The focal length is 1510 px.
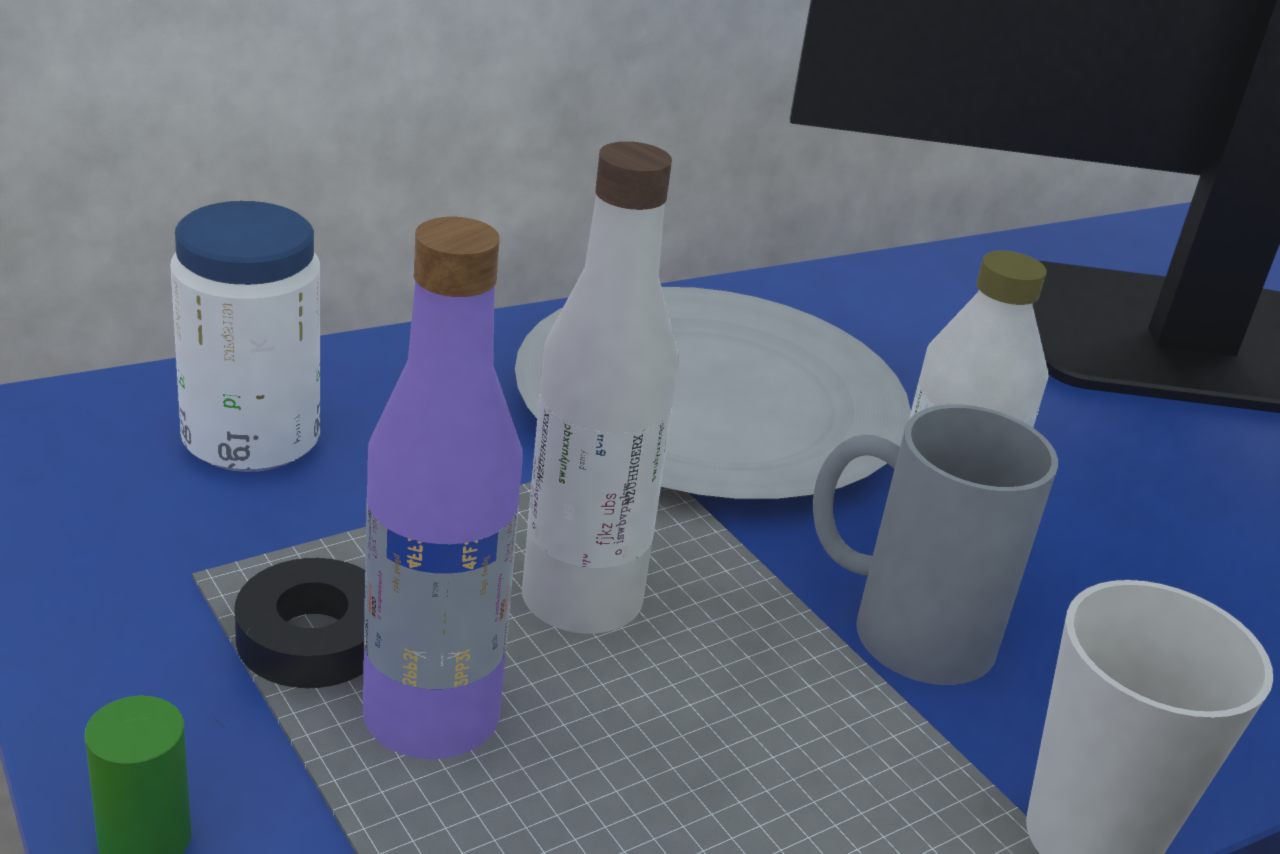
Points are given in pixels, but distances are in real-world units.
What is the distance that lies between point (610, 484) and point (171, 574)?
0.222 meters

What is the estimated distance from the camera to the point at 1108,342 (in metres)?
1.013

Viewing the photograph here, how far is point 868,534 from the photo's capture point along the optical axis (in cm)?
81.4

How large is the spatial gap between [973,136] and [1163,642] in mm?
443

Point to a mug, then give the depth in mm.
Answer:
[944, 537], 675 mm

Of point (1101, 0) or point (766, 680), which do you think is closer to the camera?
point (766, 680)

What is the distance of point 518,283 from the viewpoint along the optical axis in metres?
1.236

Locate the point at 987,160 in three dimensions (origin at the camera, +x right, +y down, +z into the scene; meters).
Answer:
(0.329, -0.252, 1.425)

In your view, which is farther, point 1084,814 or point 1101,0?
point 1101,0

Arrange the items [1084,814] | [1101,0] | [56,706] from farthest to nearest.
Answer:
1. [1101,0]
2. [56,706]
3. [1084,814]

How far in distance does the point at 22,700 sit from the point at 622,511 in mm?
270

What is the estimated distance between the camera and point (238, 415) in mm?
770

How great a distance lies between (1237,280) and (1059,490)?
0.755ft

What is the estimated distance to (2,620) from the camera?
0.682m

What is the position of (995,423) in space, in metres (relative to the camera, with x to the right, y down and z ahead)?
(0.168, -0.002, 0.714)

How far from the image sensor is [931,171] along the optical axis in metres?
1.397

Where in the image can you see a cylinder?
(139, 777)

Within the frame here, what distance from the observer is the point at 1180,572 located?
0.818 meters

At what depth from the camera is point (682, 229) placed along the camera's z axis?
1.290 m
